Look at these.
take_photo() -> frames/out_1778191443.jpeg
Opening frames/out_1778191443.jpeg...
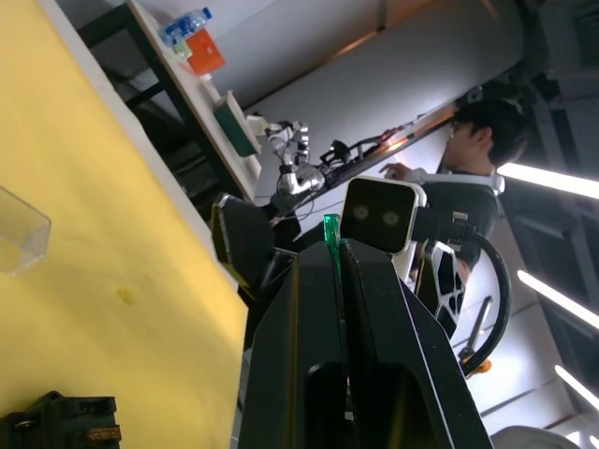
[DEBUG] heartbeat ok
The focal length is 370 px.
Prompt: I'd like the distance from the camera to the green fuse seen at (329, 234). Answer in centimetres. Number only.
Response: 10

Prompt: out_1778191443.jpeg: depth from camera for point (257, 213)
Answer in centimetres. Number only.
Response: 17

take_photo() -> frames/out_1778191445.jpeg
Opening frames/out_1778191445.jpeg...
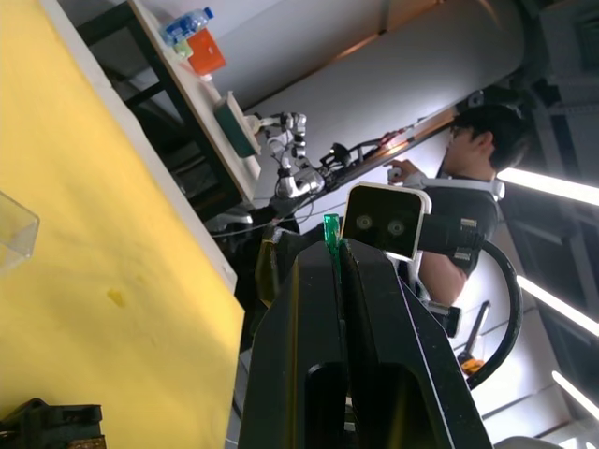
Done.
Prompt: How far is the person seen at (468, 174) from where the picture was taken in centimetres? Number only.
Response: 98

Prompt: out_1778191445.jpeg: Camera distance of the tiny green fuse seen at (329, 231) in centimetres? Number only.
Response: 10

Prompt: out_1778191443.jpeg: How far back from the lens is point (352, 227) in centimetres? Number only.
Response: 20

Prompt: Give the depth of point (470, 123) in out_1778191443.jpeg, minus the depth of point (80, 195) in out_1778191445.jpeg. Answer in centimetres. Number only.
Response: 75

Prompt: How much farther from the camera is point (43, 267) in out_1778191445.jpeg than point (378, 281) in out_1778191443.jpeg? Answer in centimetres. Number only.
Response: 19

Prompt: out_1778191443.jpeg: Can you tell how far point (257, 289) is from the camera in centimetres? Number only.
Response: 18

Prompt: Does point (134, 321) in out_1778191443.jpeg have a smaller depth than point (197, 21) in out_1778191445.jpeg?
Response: yep

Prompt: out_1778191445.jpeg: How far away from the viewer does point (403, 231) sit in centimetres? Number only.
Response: 20

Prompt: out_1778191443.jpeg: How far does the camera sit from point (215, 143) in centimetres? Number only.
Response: 120

